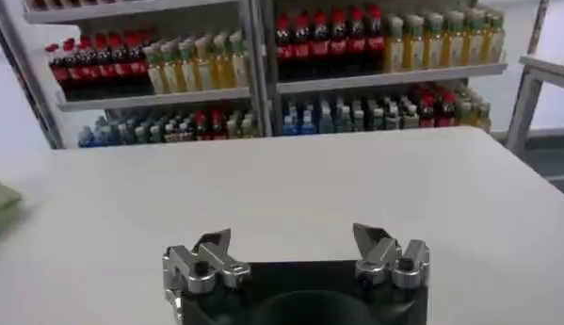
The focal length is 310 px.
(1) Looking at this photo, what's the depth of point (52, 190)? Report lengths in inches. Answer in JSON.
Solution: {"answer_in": 20.6}
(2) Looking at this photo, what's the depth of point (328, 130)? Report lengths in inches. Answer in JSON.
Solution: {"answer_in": 52.4}
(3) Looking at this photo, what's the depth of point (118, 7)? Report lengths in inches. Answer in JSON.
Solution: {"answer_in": 47.7}
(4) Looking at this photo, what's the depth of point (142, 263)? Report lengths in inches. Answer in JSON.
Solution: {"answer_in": 13.6}
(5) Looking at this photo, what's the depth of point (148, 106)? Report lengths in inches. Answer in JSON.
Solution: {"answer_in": 63.7}
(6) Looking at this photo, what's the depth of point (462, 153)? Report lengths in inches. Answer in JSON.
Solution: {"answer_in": 19.6}
